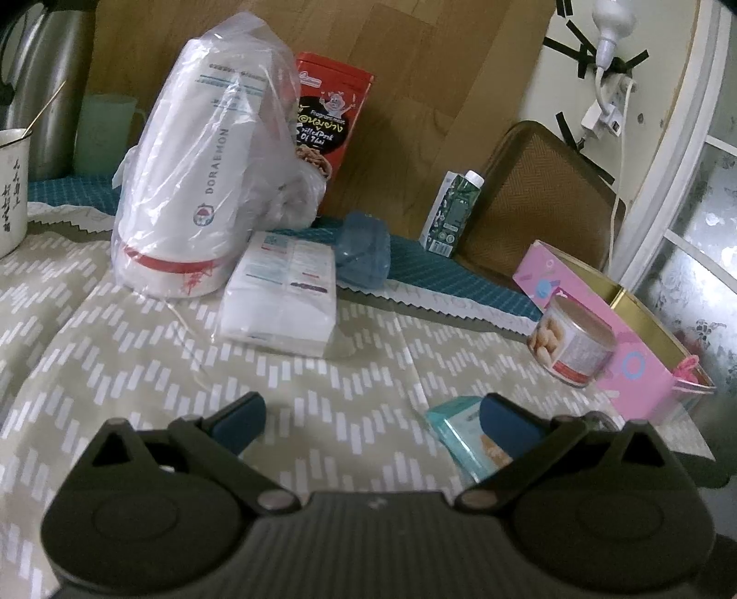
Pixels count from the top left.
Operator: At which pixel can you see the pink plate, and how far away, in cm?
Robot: I don't see the pink plate anywhere in the frame.
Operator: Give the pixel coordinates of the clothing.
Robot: I'd need a view that shows the clothing, and this one doesn't.
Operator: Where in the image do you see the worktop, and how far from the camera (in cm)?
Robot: [138, 350], 14.4cm
